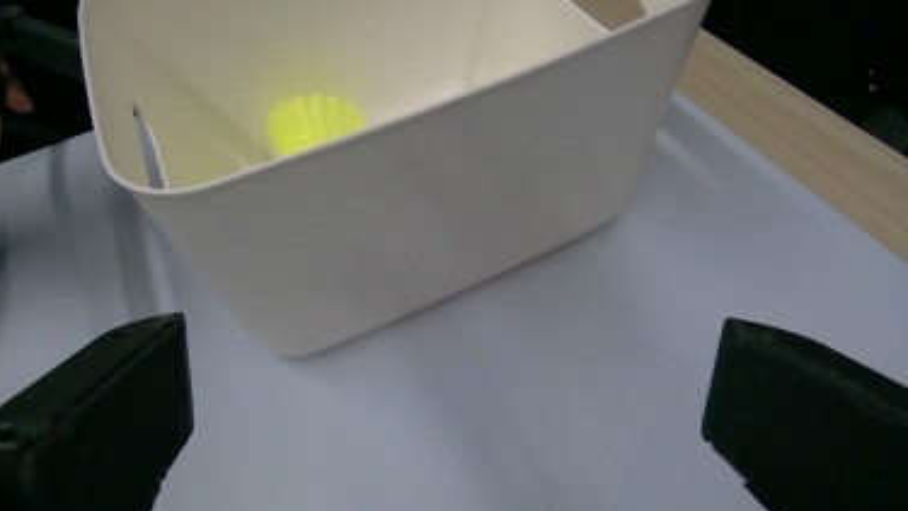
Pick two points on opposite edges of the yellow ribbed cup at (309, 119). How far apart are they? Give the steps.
True span: about 6.1 cm
Opposite edges: (269, 133), (354, 105)
Span in pixels = sqrt((354 - 269)^2 + (133 - 105)^2) = 89 px
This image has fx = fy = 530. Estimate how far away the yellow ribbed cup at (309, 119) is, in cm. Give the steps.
Depth = focal length * true span / span in pixels = 530 * 6.1 / 89 = 36.3 cm
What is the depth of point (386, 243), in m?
0.235
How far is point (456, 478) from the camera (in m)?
0.255
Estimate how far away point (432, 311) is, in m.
0.308
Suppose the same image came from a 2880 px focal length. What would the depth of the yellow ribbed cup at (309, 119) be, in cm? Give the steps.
Depth = focal length * true span / span in pixels = 2880 * 6.1 / 89 = 197.4 cm
